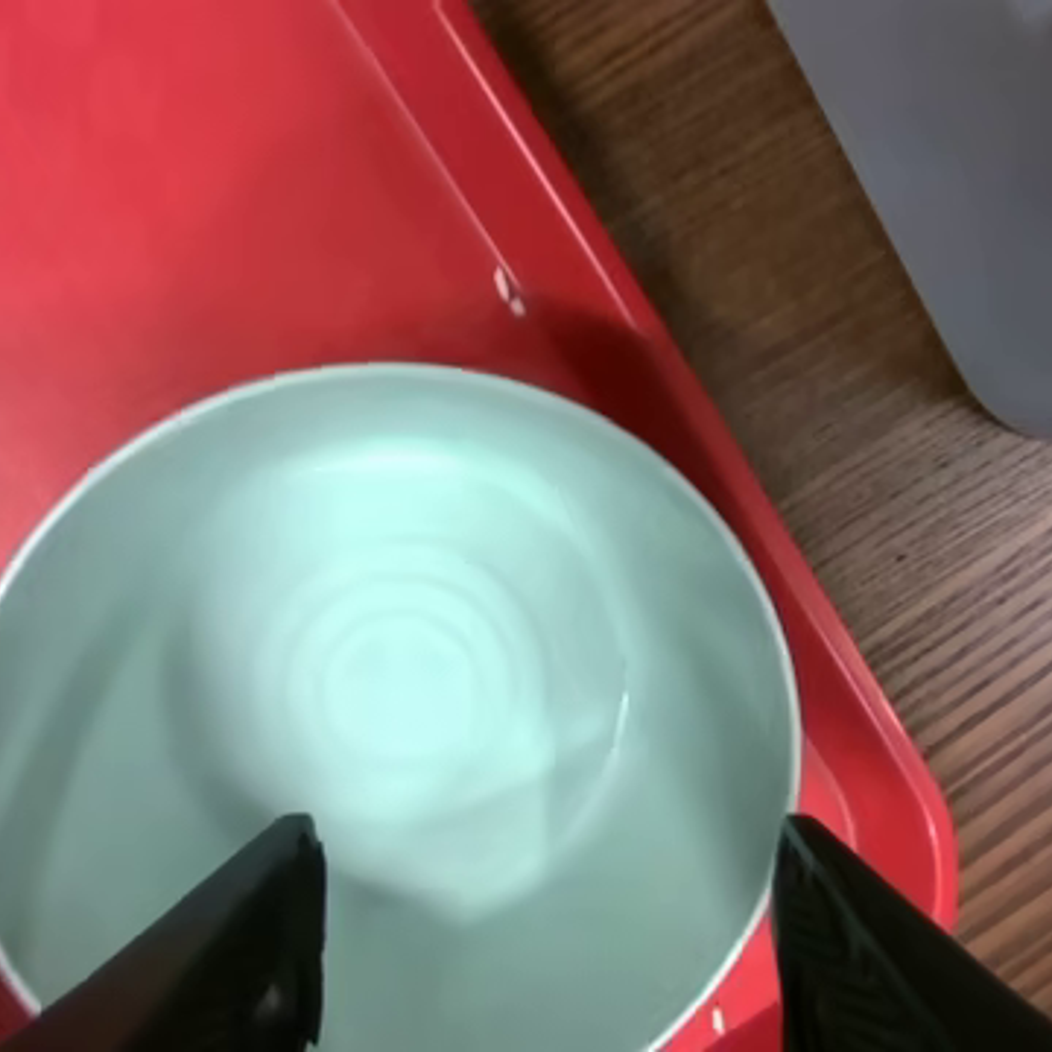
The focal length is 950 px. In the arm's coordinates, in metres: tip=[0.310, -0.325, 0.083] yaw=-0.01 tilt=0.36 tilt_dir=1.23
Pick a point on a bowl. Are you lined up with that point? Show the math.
Bowl: pixel (384, 612)
Spot straight below the gripper: (501, 670)
Gap right in the picture ≈ -0.020 m
Gap up in the picture ≈ 0.011 m
Picture right, in the arm's axes = (cos(yaw), sin(yaw)) = (cos(-0.01), sin(-0.01)) = (1.000, -0.010)
Picture up, in the arm's axes = (-sin(yaw), cos(yaw)) = (0.010, 1.000)
Move = gap right × picture right + gap up × picture up = -0.020 × (1.000, -0.010) + 0.011 × (0.010, 1.000) = (-0.020, 0.011) m
Goal = tip + move = (0.310, -0.325) + (-0.020, 0.011) = (0.290, -0.314) m
Distance to move = √((-0.020)² + 0.011²) = 0.023 m
Lined up (within 0.02 m)? 0.023 ≥ 0.02, so no
